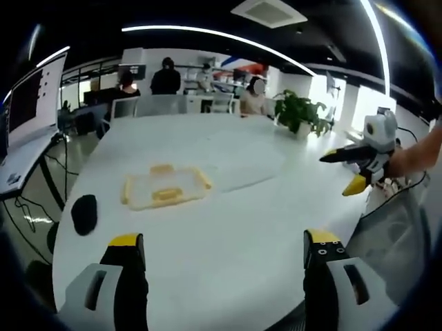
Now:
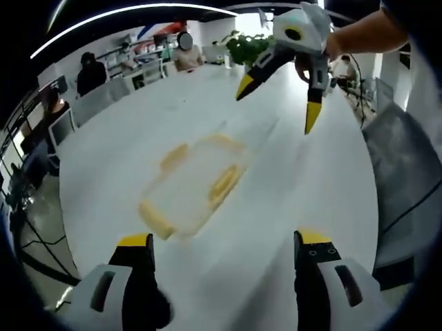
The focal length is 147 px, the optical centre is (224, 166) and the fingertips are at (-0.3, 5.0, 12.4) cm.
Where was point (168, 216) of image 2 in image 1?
[132, 195]
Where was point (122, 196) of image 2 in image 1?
[122, 174]
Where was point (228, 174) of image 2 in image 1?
[172, 191]
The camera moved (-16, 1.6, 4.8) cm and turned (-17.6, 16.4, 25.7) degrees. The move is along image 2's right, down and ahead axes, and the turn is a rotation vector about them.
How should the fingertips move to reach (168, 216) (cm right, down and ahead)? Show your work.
Same point in image 1: (132, 195)
Lens distortion: too large to triangulate
Depth: about 18.2 cm
Right of the camera: about -7.6 cm
Down from the camera: about 6.8 cm
From the fingertips = (right, down, depth) - fingertips = (-7.6, 6.8, 18.2) - (-0.3, 5.0, 12.4) = (-7.3, 1.8, 5.8) cm
Between the fingers? no
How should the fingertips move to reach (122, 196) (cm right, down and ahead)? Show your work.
Same point in image 1: (122, 174)
Lens distortion: too large to triangulate
Depth: about 20.4 cm
Right of the camera: about -17.5 cm
Down from the camera: about 5.2 cm
From the fingertips = (right, down, depth) - fingertips = (-17.5, 5.2, 20.4) - (-0.3, 5.0, 12.4) = (-17.2, 0.2, 8.0) cm
Between the fingers? no
